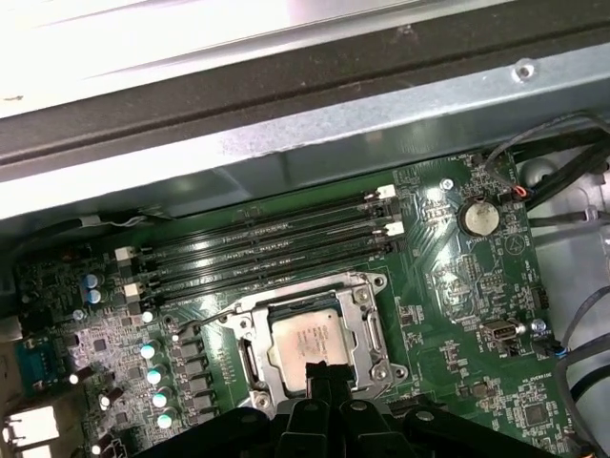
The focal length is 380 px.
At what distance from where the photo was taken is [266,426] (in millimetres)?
104

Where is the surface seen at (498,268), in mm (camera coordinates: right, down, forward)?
(115, 21, 224)

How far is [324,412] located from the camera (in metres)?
0.105

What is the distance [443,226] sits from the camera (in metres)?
0.223

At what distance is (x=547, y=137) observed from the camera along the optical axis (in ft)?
0.784

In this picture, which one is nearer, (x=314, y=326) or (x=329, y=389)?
(x=329, y=389)

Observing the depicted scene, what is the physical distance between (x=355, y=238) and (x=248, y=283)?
6.8 centimetres

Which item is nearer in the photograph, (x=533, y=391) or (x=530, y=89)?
(x=530, y=89)

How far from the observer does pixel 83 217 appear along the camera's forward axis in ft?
0.572

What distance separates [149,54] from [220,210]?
0.370 feet

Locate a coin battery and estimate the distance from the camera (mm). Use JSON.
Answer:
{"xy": [477, 218], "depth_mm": 218}

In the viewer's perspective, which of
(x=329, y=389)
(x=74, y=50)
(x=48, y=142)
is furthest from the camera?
(x=74, y=50)

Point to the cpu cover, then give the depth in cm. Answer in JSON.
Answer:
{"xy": [368, 323], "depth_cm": 21.6}

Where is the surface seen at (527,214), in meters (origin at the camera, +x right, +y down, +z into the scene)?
(0.142, -0.013, 0.239)

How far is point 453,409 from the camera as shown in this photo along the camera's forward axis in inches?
8.81

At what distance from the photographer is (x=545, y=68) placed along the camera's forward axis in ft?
0.242

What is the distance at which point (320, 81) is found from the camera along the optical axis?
7.2 centimetres

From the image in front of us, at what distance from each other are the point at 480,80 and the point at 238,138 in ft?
0.160

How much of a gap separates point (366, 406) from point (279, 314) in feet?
0.368
